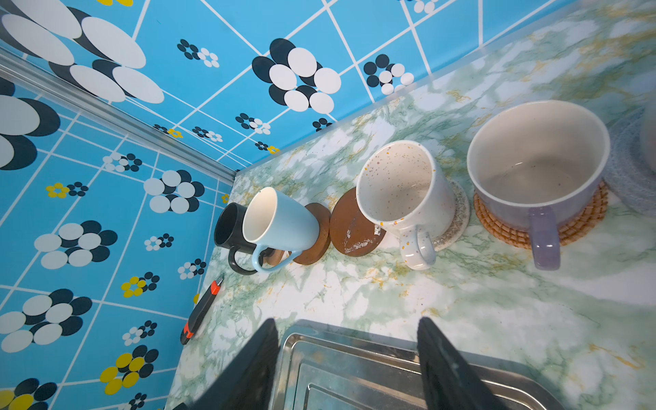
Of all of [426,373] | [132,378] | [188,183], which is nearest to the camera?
[426,373]

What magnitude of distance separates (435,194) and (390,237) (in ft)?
0.43

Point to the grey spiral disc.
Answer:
[627, 178]

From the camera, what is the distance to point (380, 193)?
0.972 ft

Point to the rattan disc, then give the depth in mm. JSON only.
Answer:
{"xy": [508, 231], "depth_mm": 242}

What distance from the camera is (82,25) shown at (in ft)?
1.35

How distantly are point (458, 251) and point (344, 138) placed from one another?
30.3 centimetres

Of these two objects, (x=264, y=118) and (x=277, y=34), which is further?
(x=264, y=118)

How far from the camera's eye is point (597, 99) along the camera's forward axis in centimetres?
23.9

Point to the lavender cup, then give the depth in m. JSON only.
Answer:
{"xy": [535, 166], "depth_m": 0.241}

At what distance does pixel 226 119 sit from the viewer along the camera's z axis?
59.0 cm

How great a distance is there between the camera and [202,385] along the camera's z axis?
18.41 inches

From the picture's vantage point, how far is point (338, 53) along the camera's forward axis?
415 millimetres

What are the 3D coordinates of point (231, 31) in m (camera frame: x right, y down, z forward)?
(-0.203, -0.276, 0.401)

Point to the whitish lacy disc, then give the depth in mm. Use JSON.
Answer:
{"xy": [458, 216], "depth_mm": 275}

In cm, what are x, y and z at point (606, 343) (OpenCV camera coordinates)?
(20.4, 10.7, 17.9)

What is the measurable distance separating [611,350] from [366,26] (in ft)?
1.50

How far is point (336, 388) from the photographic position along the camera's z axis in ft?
0.97

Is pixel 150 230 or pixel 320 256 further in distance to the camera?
pixel 150 230

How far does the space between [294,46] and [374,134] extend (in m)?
0.21

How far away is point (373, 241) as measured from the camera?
33.0 cm
